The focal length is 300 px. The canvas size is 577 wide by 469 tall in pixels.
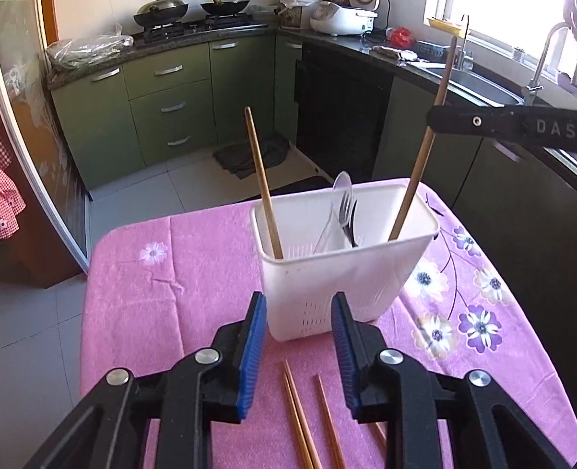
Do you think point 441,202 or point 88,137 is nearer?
point 441,202

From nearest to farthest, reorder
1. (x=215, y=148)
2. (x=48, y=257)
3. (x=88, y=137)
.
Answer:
1. (x=48, y=257)
2. (x=88, y=137)
3. (x=215, y=148)

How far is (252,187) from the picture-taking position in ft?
5.338

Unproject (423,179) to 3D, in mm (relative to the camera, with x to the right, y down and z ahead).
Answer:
(499, -202, 998)

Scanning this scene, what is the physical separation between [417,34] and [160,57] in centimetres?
134.2

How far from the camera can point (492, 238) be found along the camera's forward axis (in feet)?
2.638

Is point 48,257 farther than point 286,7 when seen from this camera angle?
No

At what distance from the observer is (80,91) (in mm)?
1063

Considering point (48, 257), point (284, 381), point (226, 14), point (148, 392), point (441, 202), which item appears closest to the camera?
point (148, 392)

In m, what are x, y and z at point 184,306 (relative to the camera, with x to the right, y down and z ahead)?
(-0.126, 0.087, 0.334)

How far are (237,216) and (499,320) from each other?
0.413 m

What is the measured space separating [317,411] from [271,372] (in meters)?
0.064

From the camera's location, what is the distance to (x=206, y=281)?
360 millimetres

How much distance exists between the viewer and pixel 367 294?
0.854 feet

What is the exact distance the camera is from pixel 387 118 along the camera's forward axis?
1027mm

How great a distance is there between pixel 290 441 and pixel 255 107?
5.874ft

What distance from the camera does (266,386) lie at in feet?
0.902

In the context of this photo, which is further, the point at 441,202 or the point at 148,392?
the point at 441,202

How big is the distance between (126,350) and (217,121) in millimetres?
1604

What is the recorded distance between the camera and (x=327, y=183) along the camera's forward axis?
162.5cm

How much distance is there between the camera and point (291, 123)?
66.86 inches

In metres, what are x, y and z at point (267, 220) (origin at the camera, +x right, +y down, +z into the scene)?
(-0.016, -0.010, 0.223)

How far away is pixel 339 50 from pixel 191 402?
1316mm
